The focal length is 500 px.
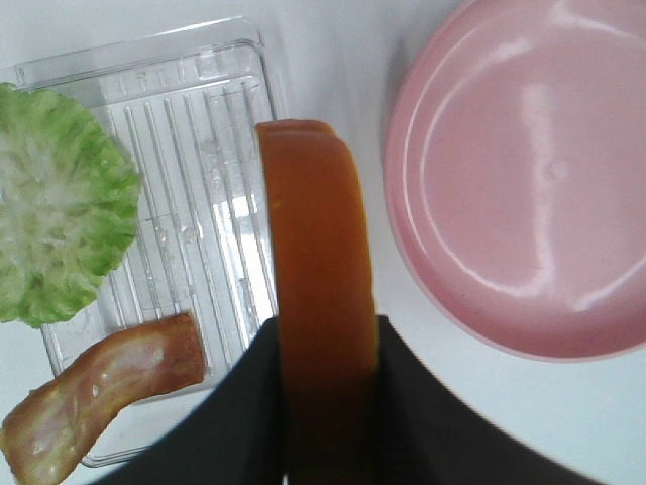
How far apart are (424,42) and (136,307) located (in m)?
0.223

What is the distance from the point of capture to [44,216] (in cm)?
24.8

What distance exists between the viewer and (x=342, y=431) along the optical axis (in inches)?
3.41

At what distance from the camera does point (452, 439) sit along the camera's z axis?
69mm

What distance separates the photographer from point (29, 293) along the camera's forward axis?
23.2cm

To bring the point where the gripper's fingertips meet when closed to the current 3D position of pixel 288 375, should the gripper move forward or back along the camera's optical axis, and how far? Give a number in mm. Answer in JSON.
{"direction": "back", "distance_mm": 35}

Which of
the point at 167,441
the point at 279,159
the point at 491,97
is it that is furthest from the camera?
the point at 491,97

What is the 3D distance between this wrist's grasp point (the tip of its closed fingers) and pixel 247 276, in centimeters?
17.6

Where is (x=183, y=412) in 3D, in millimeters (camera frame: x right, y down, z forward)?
(-83, 115, 301)

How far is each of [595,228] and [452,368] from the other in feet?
0.380

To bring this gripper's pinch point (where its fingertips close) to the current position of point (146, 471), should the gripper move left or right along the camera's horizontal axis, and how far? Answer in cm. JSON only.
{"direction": "left", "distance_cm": 2.1}

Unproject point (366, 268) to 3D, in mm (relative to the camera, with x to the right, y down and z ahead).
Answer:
(8, 9, 90)

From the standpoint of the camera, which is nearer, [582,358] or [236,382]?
[236,382]

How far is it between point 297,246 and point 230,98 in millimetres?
210

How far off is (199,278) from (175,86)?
0.359 feet

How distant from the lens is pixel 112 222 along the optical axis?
0.914ft

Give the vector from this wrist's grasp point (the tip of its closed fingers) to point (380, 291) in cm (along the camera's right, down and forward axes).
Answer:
(3.5, 1.1, 17.6)

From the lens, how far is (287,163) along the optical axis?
9.3 cm

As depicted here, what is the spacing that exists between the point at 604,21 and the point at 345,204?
256 millimetres

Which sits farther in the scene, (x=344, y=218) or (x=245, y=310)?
(x=245, y=310)

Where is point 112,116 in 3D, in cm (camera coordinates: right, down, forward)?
(-11.6, -5.8, 27.9)

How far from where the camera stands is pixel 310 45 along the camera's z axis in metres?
0.277

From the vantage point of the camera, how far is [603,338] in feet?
0.930

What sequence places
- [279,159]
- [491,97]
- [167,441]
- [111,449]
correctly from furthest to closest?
[111,449] > [491,97] > [279,159] > [167,441]

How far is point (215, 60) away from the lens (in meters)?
0.277

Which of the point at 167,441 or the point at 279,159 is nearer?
the point at 167,441

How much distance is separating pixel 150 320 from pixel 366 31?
0.206m
